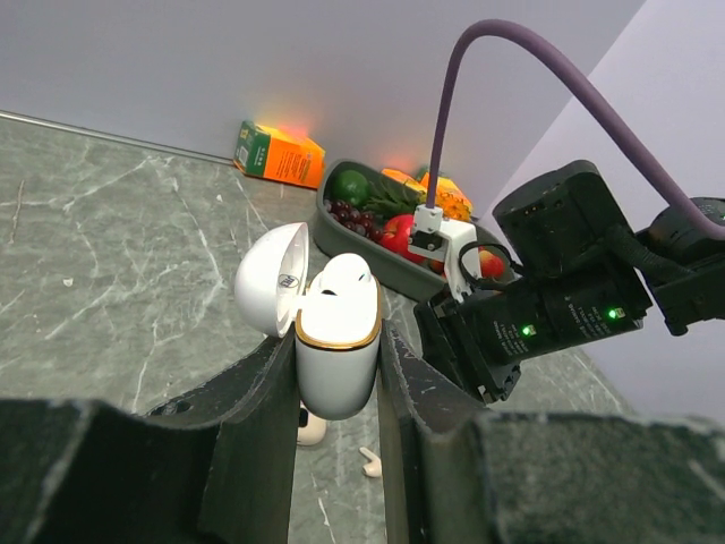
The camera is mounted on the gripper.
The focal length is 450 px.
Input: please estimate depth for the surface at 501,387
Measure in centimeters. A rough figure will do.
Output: ~34 centimeters.
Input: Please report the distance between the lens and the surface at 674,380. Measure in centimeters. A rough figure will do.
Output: ~71 centimeters.
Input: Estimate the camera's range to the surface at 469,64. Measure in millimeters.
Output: ~783 millimeters.
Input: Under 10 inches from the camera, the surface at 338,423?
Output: Nope.
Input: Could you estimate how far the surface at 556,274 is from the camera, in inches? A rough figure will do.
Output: ~12 inches.
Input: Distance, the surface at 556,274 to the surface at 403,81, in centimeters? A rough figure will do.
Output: ~58 centimeters.
